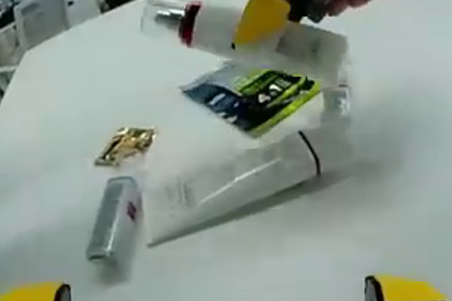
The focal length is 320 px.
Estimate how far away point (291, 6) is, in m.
0.20
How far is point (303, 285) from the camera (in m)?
0.20
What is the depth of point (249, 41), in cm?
21.8
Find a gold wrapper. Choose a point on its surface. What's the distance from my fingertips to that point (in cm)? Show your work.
Where the fingertips would meet: at (211, 258), depth ≈ 12.4 cm
Gold wrapper: at (131, 140), depth ≈ 37.2 cm
Ahead = object depth - fingertip depth = 37.2 - 12.4 = 24.8 cm
Right of the fingertips ≈ -10.0 cm
Down from the fingertips ≈ -4.5 cm
Straight-line distance = √(ahead² + right² + down²) = √(24.8² + (-10.0)² + (-4.5)²) = 27.1 cm
